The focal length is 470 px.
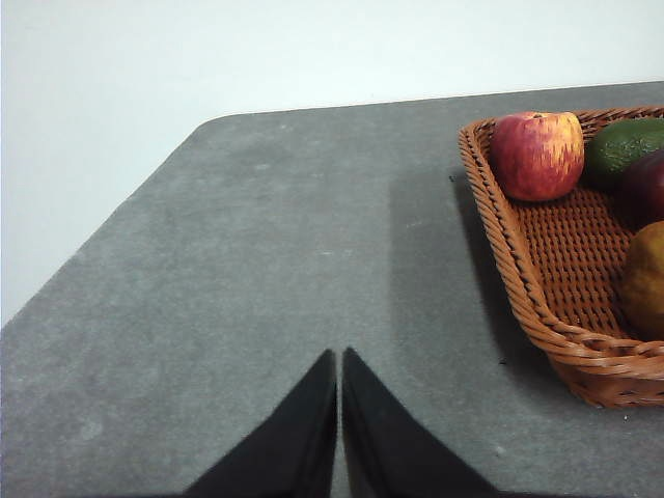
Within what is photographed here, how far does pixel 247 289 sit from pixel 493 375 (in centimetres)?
17.8

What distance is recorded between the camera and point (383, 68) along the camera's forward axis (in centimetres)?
67.8

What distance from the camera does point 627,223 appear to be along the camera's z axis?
345mm

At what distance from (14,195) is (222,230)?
59.9cm

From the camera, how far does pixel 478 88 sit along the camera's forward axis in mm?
686

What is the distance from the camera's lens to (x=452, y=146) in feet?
1.765

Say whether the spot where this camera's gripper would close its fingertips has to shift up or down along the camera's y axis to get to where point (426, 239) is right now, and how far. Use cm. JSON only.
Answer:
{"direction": "up", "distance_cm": 3.8}

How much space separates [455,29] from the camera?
0.646m

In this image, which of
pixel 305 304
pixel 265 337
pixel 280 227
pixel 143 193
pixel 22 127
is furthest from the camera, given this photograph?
pixel 22 127

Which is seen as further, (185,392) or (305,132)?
(305,132)

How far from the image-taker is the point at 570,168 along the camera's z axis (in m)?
0.351

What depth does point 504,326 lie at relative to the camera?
288mm

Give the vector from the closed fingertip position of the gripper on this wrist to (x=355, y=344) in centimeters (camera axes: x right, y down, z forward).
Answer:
(0.8, 2.9, 16.4)

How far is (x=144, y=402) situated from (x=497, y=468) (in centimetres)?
18.8

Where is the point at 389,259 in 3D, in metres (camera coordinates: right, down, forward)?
(0.038, 0.008, 0.359)

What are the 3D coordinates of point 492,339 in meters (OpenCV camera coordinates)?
(0.090, 0.053, 0.280)

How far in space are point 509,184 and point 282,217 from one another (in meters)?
0.197

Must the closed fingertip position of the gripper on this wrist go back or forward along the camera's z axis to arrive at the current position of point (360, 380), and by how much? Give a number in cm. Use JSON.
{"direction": "back", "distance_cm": 2.1}

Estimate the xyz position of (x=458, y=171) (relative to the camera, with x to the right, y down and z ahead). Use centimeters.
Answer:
(11.9, -7.9, 47.7)

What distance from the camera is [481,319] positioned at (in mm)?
295

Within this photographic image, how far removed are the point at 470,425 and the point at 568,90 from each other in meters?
0.589

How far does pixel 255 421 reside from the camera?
24.7 centimetres

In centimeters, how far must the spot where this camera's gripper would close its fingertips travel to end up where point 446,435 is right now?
13.3

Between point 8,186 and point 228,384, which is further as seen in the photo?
point 8,186

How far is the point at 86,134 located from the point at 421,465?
83.8 centimetres

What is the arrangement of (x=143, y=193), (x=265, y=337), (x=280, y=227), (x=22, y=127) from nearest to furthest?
1. (x=265, y=337)
2. (x=280, y=227)
3. (x=143, y=193)
4. (x=22, y=127)
